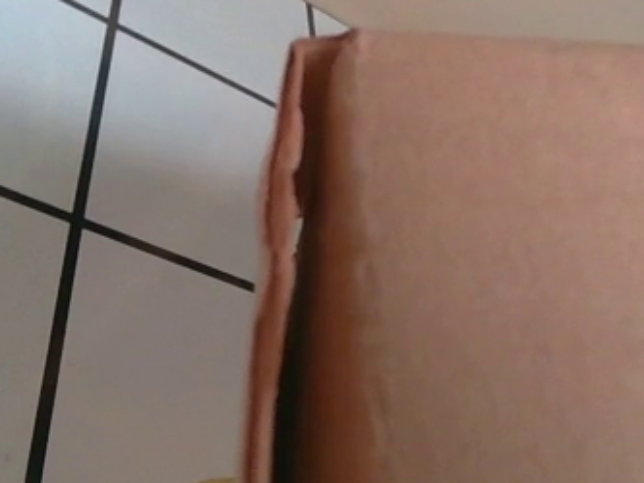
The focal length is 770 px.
- What is the true 3D distance from the surface at (151, 381) to the surface at (80, 325)? A rough figure will do. Reply in plain English.
- The Euclidean distance from the surface at (151, 381) to the surface at (80, 325) measures 1 inch.
- What is the true 3D distance from the surface at (99, 281) to the surface at (360, 16)? A rough figure will do. Reply in plain English.
- The Euclidean distance from the surface at (99, 281) to the surface at (360, 16) measures 11 inches.
- What is the true 3D distance from the surface at (33, 404) to the surface at (68, 74)? A rough figure will do. Reply in plain English.
- The Euclidean distance from the surface at (33, 404) to the surface at (68, 74) measures 5 inches.
- Which of the surface at (68, 74) and the surface at (360, 16) is at the front, depth-wise? Reply in plain English.
- Of the surface at (68, 74) and the surface at (360, 16), the one in front from the camera's view is the surface at (68, 74).
